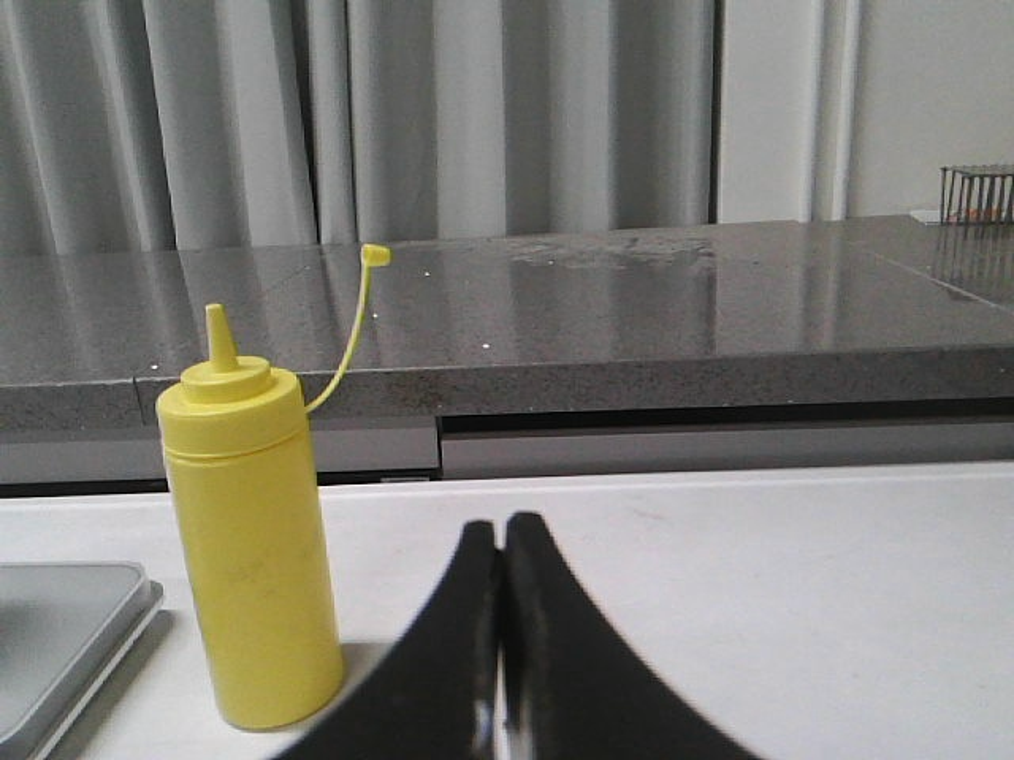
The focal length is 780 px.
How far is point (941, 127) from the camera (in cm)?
109.0
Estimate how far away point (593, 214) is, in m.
1.183
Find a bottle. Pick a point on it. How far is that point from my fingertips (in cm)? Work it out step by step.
Where the fingertips would meet: pixel (522, 575), depth ≈ 11.7 cm
Bottle: pixel (238, 450), depth ≈ 33.2 cm
Forward = object depth - fingertip depth = 33.2 - 11.7 = 21.5 cm
Right of the fingertips ≈ -11.5 cm
Down from the fingertips ≈ 0.6 cm
Distance = √(forward² + right² + down²) = √(21.5² + (-11.5)² + 0.6²) = 24.4 cm
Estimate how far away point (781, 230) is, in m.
1.063
